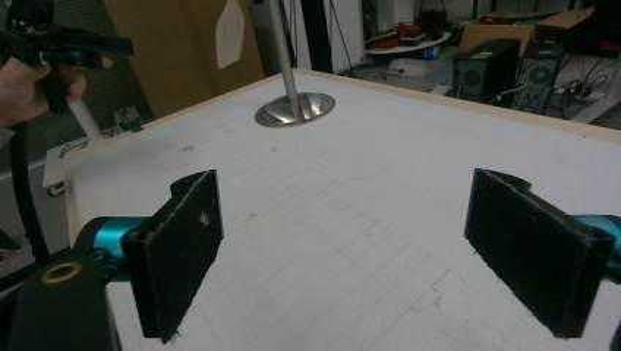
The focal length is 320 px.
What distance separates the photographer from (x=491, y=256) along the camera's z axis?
0.089 metres

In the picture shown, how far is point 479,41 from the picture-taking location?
2.305 m

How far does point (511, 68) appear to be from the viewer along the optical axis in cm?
164.1

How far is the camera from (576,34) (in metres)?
2.102

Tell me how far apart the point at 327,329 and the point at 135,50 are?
6.724ft

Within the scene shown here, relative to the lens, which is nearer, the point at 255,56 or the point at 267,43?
the point at 255,56

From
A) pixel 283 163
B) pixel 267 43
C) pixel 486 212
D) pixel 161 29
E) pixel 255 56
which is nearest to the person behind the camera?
pixel 486 212

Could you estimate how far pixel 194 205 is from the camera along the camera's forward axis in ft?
0.272

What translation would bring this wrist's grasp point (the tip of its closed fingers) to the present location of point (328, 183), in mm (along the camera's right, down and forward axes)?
(13, 3, 258)

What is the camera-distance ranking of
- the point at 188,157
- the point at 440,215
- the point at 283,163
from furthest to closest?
the point at 188,157, the point at 283,163, the point at 440,215

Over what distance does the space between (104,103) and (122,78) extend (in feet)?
0.762

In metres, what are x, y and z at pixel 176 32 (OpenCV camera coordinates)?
(-0.774, -0.825, 1.834)

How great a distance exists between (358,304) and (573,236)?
192 millimetres

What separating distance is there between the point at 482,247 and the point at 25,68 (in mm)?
518

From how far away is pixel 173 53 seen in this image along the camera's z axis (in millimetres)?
1876

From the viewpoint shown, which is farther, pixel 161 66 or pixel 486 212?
pixel 161 66

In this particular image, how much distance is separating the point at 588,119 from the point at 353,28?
1.683m

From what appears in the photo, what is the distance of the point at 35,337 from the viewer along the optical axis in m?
0.045

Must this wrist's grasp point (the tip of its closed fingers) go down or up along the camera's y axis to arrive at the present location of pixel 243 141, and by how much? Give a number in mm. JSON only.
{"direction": "up", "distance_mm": 61}

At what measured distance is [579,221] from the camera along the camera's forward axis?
0.065 m

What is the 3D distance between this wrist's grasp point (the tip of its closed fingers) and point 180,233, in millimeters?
55

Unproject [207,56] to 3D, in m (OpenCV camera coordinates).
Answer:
(-0.634, -0.732, 1.955)

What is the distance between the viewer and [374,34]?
9.864 ft

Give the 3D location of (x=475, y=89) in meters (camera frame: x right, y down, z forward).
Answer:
(0.812, -0.419, 1.559)

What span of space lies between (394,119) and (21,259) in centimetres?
181.7

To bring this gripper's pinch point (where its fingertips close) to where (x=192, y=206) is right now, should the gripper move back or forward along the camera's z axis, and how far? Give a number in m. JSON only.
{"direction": "back", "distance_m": 0.030}
